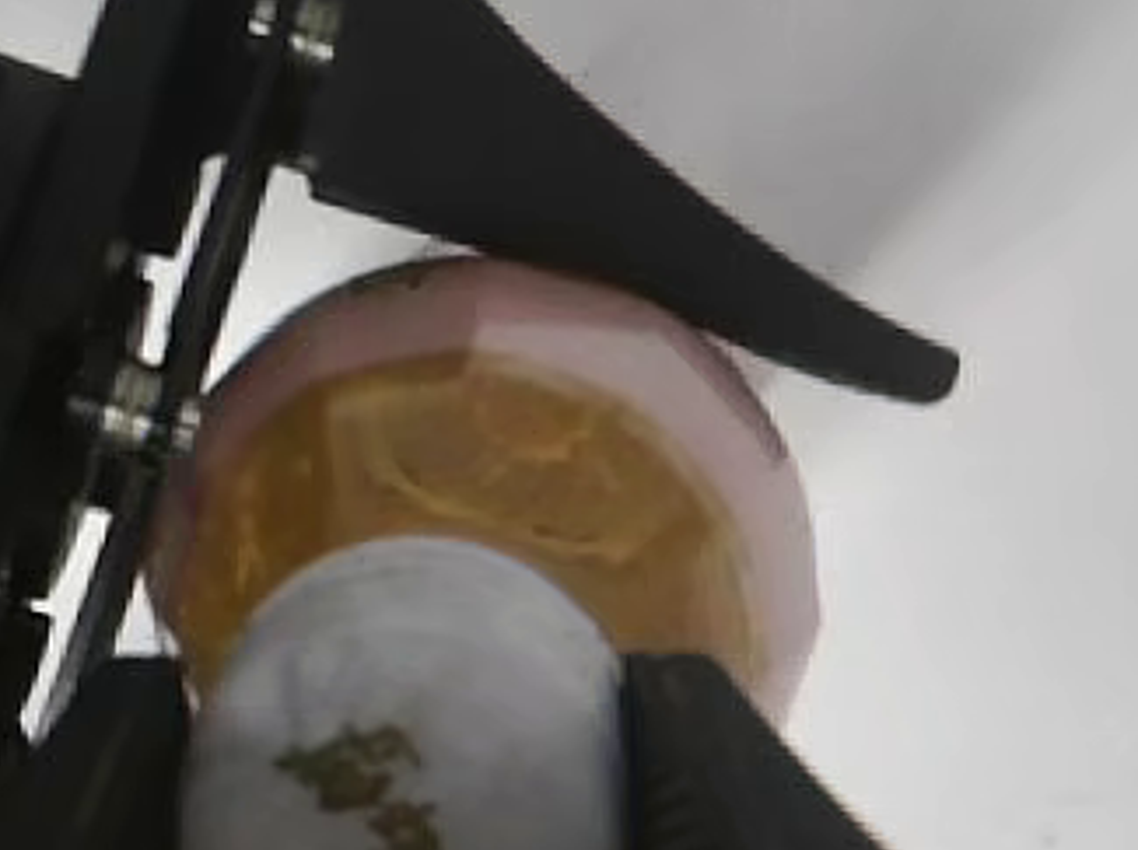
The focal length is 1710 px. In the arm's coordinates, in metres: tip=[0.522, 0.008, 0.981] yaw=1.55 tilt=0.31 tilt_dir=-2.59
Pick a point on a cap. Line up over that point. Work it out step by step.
Cap: pixel (404, 788)
Going straight down, the gripper lands at: (412, 782)
Gap right in the image ≈ 0.002 m
Gap up in the image ≈ 0.005 m
Image right, in the arm's axes = (cos(yaw), sin(yaw)) = (cos(1.55), sin(1.55)) = (0.021, 1.000)
Image up, in the arm's axes = (-sin(yaw), cos(yaw)) = (-1.000, 0.021)
Move = gap right × image right + gap up × image up = 0.002 × (0.021, 1.000) + 0.005 × (-1.000, 0.021) = (-0.005, 0.002) m
Target = tip + move = (0.522, 0.008) + (-0.005, 0.002) = (0.517, 0.010) m
Distance to move = √((-0.005)² + 0.002²) = 0.005 m
Lined up before the move (within 0.02 m)? 0.005 < 0.02, so yes
